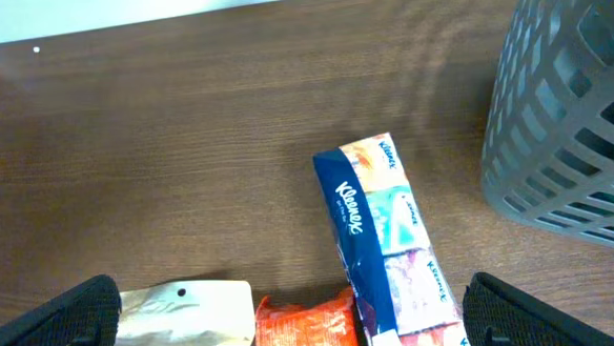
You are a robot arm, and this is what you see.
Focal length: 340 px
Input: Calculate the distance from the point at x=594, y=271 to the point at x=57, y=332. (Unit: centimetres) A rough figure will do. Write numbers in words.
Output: Thirty-seven centimetres.
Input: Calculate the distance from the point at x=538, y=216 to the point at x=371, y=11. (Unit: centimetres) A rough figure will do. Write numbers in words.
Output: Thirty-two centimetres.
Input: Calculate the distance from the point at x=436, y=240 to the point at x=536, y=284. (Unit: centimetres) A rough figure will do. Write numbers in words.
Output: Nine centimetres.
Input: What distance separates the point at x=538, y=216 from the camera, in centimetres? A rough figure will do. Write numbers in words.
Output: Twenty-six centimetres.
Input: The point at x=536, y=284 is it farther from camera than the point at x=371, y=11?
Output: No.
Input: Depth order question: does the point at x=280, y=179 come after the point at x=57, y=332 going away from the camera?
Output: Yes.
